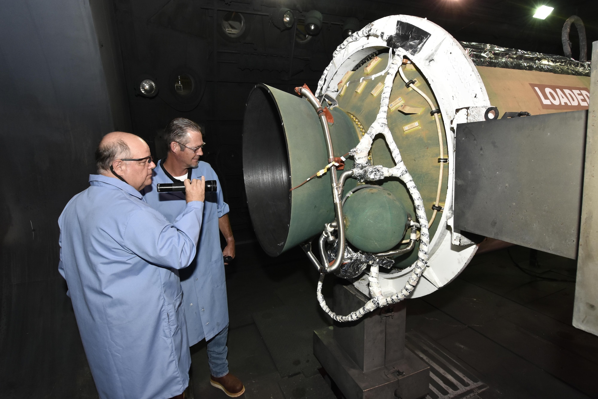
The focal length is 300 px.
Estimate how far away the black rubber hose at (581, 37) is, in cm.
209.8
